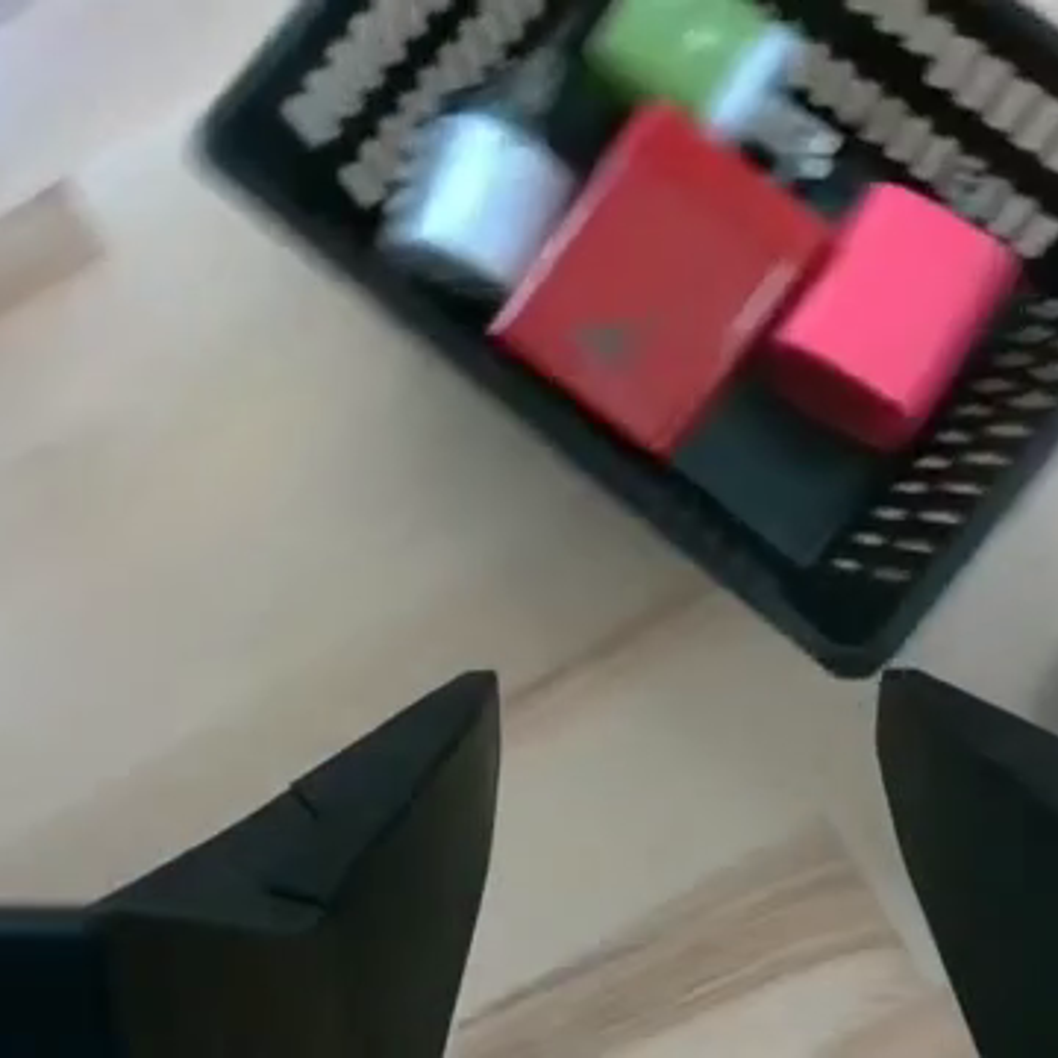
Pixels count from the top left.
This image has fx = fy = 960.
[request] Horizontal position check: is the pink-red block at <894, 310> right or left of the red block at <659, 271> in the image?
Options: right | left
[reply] right
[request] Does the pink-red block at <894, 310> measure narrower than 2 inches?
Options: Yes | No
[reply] Yes
